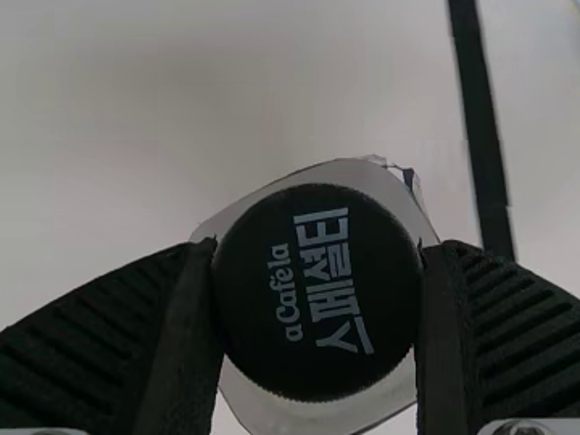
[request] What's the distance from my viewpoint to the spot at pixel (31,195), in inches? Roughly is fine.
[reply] 14 in.
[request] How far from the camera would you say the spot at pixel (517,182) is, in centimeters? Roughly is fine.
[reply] 34 cm.
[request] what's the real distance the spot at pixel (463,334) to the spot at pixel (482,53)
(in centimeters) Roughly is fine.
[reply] 30 cm.
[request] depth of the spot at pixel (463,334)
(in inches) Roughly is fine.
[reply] 3 in.
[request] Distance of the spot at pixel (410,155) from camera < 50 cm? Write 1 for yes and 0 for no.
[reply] 1
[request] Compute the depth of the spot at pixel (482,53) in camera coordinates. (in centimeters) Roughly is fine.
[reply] 35 cm.
